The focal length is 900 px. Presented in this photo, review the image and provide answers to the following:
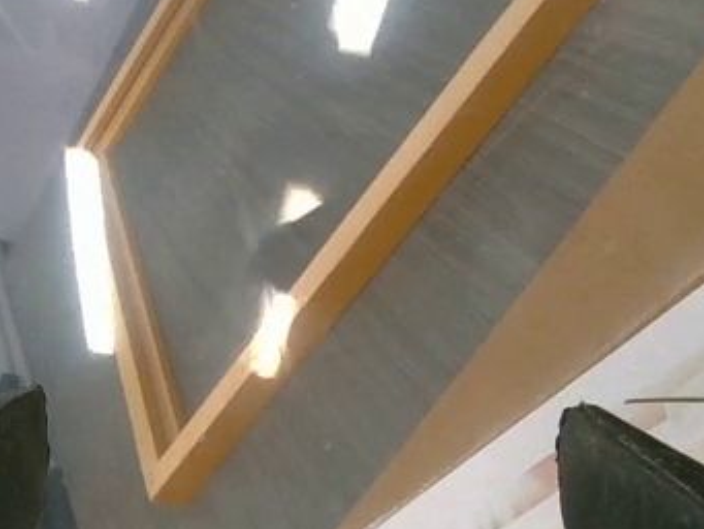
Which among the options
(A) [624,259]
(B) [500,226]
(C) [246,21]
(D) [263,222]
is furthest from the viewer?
(C) [246,21]

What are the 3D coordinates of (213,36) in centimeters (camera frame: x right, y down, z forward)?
(-9.1, -14.8, 58.7)

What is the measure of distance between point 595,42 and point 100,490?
361 millimetres

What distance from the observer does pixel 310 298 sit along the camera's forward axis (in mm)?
380

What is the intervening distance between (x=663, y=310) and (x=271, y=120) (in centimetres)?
27.8

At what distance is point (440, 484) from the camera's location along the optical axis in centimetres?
30.8

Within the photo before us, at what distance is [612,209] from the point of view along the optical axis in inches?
11.54

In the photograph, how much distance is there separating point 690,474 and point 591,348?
6.98 inches

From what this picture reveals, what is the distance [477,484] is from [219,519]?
0.158 meters

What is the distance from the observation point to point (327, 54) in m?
0.468

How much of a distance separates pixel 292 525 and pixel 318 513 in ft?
0.055

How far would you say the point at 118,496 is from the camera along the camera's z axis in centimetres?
48.6

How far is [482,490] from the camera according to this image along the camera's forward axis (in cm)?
29.3

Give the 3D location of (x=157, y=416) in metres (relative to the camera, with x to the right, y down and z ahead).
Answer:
(-0.103, 0.080, 0.465)

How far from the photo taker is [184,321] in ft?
1.617

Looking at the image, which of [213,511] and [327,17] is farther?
[327,17]

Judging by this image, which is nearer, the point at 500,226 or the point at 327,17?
the point at 500,226

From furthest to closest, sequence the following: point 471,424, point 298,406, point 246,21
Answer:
point 246,21, point 298,406, point 471,424

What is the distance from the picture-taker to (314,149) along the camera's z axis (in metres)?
0.448

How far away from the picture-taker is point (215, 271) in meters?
0.484

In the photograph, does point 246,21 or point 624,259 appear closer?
point 624,259

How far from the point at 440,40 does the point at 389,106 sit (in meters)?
0.037

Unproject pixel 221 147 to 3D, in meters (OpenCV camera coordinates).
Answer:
(-0.077, -0.068, 0.525)
